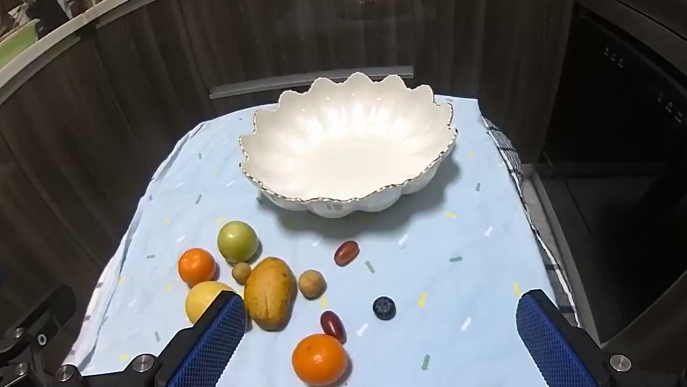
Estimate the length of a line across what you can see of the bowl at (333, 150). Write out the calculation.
Real size: about 27.3 cm
Edges: (241, 163), (452, 126)
Size in pixels = sqrt((452 - 241)^2 + (163 - 126)^2) = 214 px
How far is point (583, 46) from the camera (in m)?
0.597
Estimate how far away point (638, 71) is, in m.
0.425
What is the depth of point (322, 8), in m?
0.680
